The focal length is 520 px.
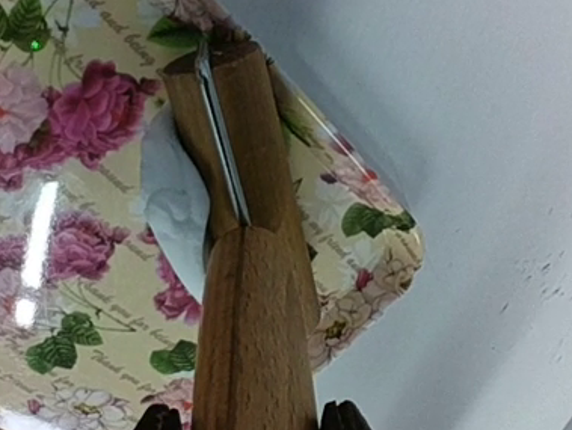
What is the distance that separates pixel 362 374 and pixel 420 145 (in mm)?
113

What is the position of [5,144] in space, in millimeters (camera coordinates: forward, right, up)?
(138, -83, 20)

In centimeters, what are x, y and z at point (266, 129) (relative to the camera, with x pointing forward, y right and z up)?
(13.4, -0.5, 2.2)

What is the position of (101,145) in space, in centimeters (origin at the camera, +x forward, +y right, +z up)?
(14.9, -5.5, 2.0)

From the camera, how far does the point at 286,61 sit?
0.525 feet

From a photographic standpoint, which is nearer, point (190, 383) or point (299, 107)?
point (299, 107)

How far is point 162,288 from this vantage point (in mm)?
178

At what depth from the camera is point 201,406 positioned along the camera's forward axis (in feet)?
0.289

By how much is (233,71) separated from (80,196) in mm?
65

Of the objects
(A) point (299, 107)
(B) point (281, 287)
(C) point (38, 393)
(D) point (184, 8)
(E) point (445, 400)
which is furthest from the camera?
(E) point (445, 400)

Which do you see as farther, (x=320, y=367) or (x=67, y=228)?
(x=320, y=367)

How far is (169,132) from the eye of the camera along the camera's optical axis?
0.450 ft

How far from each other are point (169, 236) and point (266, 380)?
2.24 inches

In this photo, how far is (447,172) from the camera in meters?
0.202

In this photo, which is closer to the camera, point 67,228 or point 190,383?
point 67,228

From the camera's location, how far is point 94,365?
0.184 metres

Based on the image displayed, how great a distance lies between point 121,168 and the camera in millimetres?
154

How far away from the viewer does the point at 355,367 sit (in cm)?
23.5

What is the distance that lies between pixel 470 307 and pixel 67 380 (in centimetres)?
18.5

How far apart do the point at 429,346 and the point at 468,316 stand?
0.97 inches

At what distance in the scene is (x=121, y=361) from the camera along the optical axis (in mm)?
187

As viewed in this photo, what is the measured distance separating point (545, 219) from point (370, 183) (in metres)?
0.114

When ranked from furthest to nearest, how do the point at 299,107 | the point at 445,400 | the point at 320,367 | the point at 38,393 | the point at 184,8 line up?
the point at 445,400 > the point at 320,367 > the point at 38,393 > the point at 299,107 > the point at 184,8
